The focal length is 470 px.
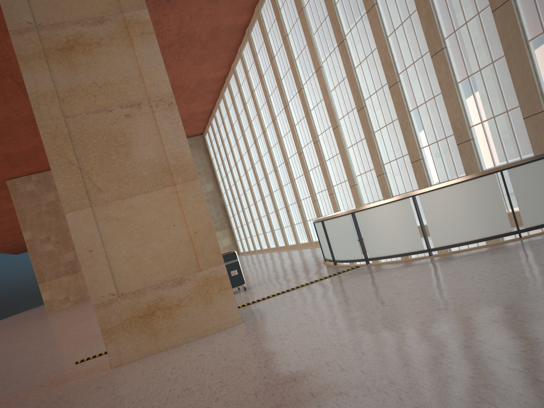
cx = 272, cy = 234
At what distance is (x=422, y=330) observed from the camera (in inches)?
251

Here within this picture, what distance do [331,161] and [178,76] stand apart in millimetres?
19876

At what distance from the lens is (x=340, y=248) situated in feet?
51.5

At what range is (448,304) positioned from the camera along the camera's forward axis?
23.9ft

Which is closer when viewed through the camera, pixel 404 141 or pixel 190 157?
pixel 190 157

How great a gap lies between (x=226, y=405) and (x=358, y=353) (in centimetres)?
184

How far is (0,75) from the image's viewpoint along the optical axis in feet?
106

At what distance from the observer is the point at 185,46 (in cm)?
3632

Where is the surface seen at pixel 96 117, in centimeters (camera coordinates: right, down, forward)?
(-393, -262, 1052)

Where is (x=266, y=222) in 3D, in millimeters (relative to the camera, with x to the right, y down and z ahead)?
(-569, -1274, 47949)

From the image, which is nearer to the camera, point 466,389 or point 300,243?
point 466,389

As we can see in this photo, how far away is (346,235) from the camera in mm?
15023

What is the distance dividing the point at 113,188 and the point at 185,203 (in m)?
1.61

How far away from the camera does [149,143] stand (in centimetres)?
1077

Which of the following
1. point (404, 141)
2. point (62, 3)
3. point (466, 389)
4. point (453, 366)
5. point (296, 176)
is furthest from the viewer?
point (296, 176)

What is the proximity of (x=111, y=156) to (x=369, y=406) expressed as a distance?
827cm

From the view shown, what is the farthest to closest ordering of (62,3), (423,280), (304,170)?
1. (304,170)
2. (62,3)
3. (423,280)

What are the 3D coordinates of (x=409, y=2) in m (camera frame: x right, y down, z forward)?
(5.42, -9.11, 18.47)

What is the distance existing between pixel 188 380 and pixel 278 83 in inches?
1155

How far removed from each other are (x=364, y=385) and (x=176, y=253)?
21.8ft

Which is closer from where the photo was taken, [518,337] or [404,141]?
[518,337]

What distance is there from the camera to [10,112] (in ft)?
127

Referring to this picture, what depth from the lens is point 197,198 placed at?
1094 cm
